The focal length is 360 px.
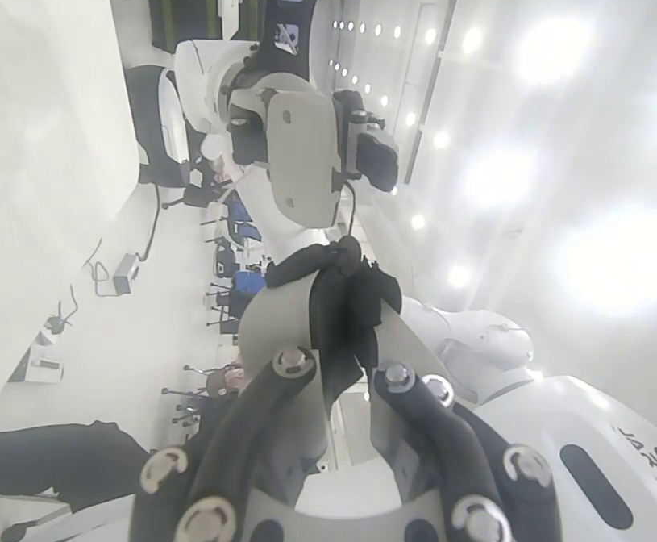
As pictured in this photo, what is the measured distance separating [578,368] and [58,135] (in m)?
5.161

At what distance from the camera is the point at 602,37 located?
385.1 centimetres

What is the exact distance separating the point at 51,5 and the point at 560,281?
16.372 feet

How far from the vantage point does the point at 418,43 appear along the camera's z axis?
6074mm

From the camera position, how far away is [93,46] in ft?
1.488

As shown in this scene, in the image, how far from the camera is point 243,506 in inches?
2.38

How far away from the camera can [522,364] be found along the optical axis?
0.499 m

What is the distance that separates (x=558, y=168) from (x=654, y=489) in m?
4.907

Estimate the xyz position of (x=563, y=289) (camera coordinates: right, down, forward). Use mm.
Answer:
(2910, 246, 4198)

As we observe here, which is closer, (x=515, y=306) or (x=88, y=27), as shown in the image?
(x=88, y=27)

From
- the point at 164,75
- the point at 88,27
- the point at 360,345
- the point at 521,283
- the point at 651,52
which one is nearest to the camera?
the point at 360,345

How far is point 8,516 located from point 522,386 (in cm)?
181.5

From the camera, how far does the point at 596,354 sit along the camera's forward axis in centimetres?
394.2

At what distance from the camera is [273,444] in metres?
0.077

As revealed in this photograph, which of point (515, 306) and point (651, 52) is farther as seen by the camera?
point (515, 306)

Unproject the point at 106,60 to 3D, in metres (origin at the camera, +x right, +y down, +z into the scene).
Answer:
(-0.276, -0.263, 0.486)

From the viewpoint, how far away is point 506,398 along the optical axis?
403mm
